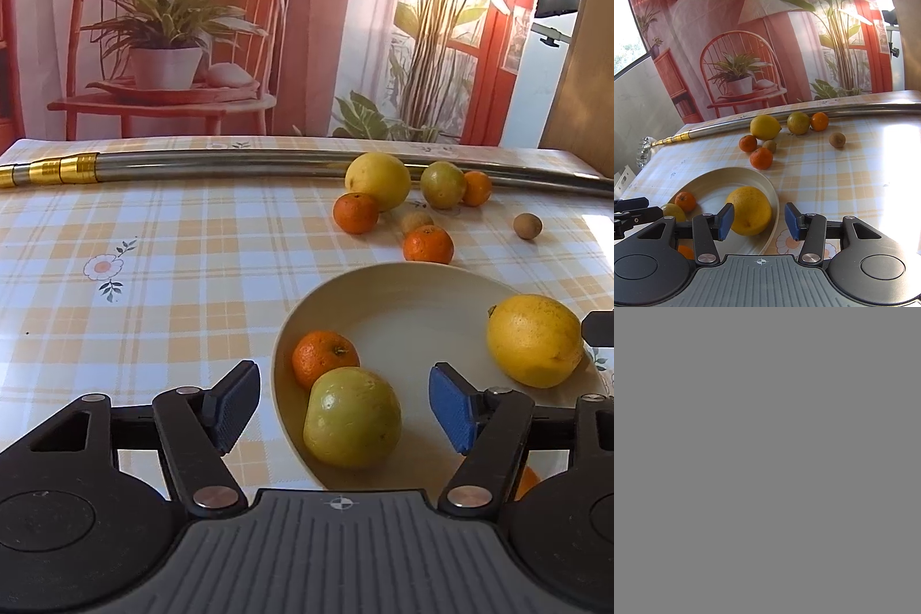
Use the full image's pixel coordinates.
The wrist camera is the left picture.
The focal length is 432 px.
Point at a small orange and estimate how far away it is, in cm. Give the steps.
Location: (325, 358)
Edges: (292, 369), (349, 341)
Size in the image = sqrt((349 - 292)**2 + (369 - 341)**2) = 64 px
Actual size ~ 3.3 cm
Depth = focal length * actual size / size in the image = 432 * 3.3 / 64 = 22.3 cm
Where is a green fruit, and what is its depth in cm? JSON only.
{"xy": [351, 417], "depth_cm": 16.5}
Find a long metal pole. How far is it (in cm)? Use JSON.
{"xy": [234, 164], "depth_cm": 40.5}
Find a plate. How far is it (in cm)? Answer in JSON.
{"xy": [408, 293], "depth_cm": 28.8}
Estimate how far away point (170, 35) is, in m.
0.671
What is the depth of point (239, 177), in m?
0.415
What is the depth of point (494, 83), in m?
0.824
